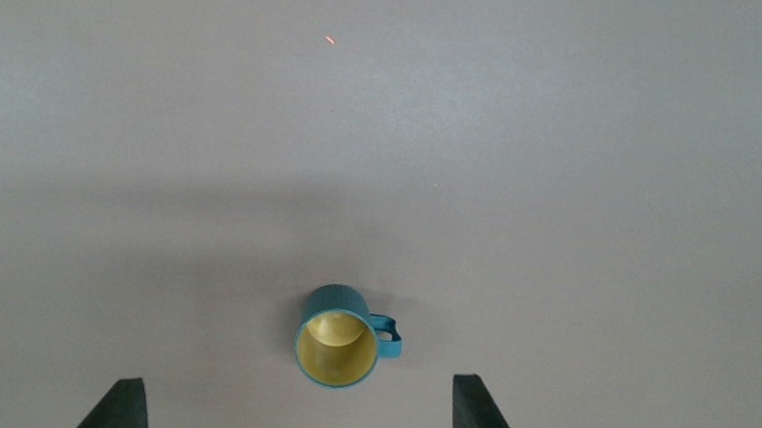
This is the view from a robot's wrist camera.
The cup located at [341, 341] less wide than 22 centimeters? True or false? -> True
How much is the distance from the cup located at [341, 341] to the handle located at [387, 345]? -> 8.9 centimeters
